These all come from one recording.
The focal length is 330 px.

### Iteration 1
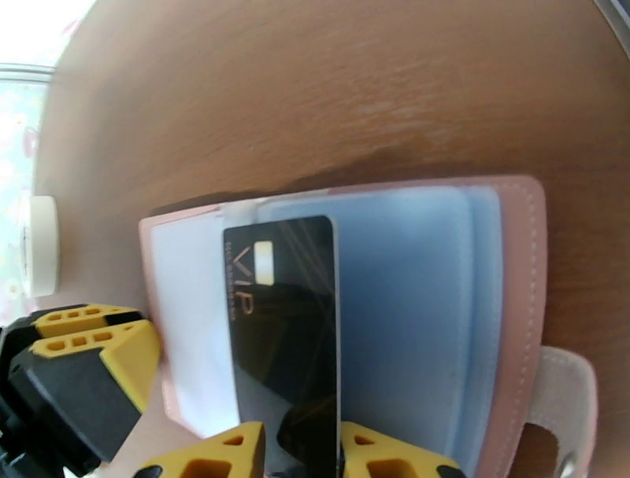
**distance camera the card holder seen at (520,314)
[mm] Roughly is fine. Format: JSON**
{"answer_mm": 70}

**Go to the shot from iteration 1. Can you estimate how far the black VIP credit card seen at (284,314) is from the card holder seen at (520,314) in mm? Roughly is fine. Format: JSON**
{"answer_mm": 60}


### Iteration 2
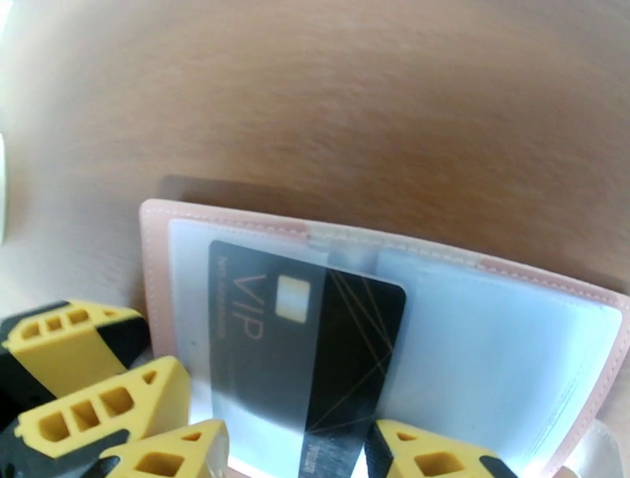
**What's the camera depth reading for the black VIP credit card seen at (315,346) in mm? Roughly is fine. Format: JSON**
{"answer_mm": 90}

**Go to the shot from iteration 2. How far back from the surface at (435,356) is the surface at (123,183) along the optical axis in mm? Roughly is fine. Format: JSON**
{"answer_mm": 34}

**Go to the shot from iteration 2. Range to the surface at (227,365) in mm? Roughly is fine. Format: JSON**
{"answer_mm": 103}

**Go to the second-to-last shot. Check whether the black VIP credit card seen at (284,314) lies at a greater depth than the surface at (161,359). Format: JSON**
{"answer": false}

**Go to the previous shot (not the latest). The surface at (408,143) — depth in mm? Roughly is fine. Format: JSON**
{"answer_mm": 82}

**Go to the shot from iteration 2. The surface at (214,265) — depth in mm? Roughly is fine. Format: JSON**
{"answer_mm": 97}

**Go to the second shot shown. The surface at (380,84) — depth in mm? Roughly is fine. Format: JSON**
{"answer_mm": 74}

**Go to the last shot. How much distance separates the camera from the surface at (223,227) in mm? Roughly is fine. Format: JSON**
{"answer_mm": 94}

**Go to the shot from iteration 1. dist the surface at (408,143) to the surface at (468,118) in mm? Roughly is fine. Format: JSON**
{"answer_mm": 18}

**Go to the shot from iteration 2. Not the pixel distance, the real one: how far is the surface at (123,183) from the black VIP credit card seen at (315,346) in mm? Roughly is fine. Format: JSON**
{"answer_mm": 96}

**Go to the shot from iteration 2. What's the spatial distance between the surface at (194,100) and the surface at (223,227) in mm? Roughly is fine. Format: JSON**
{"answer_mm": 45}

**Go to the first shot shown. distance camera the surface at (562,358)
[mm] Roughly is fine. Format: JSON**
{"answer_mm": 63}

